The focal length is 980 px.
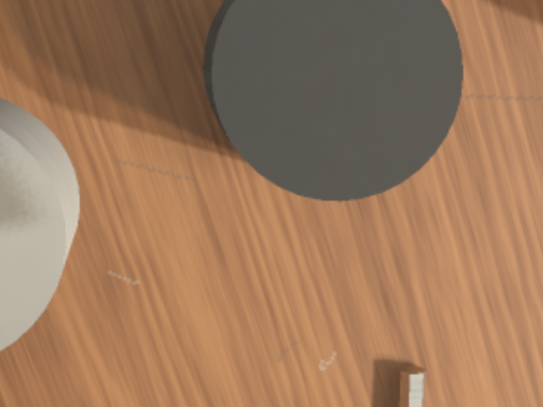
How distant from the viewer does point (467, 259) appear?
0.21 m

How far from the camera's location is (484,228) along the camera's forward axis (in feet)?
0.69

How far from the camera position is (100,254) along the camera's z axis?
0.663 feet

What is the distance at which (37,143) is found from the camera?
0.573 feet

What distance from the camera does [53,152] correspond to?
0.18m
